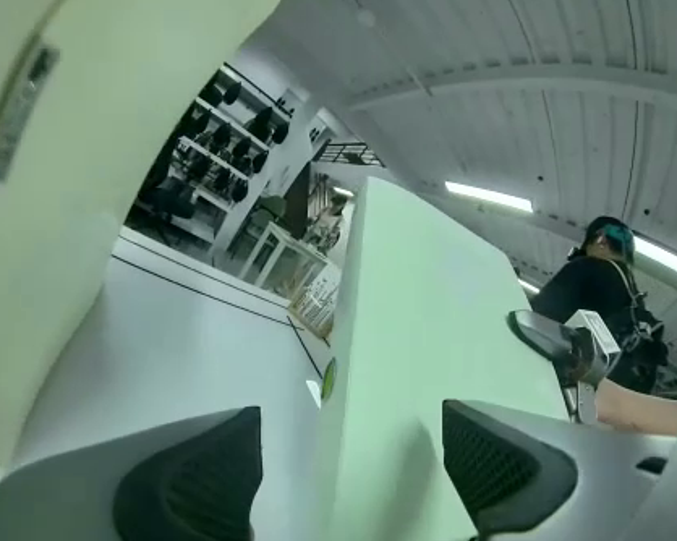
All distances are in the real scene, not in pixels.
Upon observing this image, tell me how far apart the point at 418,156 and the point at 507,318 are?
4.091 metres

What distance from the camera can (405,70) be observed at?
2.161 meters

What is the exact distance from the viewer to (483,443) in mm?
62

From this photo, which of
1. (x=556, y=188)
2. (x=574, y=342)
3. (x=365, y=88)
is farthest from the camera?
(x=365, y=88)

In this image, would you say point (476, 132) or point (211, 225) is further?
point (211, 225)

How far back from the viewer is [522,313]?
0.197m

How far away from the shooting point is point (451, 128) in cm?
257.7

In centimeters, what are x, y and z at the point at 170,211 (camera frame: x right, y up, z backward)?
(-161.3, 58.9, -210.5)

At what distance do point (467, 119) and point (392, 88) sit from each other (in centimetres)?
92.3

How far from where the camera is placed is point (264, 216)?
3.553 meters

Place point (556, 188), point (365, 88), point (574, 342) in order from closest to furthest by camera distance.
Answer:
point (574, 342) < point (556, 188) < point (365, 88)

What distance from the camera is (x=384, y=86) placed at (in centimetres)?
262.5

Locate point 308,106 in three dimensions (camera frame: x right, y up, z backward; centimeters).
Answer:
(-43.2, 232.3, -313.4)

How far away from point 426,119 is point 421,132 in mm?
321

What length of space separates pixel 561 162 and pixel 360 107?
2524 mm

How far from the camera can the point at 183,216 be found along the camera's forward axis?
2.192 meters

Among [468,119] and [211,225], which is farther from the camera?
[211,225]

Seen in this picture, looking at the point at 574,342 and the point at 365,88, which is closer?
the point at 574,342

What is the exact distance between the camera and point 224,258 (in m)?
2.963

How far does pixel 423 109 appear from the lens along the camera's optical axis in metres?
2.588

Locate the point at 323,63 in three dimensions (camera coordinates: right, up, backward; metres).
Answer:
(-0.230, 2.822, -2.828)

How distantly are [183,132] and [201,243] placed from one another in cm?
130.8

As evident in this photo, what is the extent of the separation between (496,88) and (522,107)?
387 millimetres
